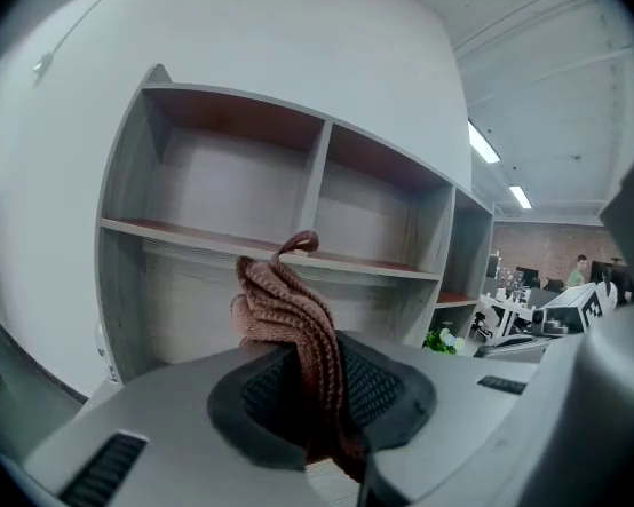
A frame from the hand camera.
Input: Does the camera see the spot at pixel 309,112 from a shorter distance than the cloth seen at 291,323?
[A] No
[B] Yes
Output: [A] No
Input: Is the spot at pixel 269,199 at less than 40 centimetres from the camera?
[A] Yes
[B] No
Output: [A] Yes
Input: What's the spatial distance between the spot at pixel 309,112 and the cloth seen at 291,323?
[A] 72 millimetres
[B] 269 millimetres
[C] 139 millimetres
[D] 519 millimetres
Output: [B] 269 millimetres
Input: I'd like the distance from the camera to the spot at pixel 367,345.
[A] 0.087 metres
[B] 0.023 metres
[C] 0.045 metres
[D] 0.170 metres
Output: [A] 0.087 metres
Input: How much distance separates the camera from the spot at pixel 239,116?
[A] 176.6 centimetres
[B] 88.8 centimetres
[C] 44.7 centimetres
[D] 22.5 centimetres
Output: [D] 22.5 centimetres
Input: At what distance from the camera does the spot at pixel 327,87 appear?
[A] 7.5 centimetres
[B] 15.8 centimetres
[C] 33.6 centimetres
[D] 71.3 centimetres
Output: [C] 33.6 centimetres
